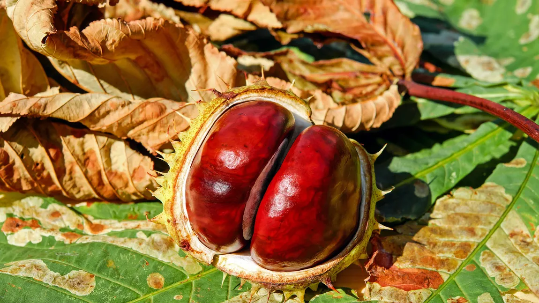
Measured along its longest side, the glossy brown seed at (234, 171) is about 0.033 m.
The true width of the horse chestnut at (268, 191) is 0.048 m.
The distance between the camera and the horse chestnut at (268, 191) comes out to 0.120 m.
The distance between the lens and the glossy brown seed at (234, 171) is 0.117 m.
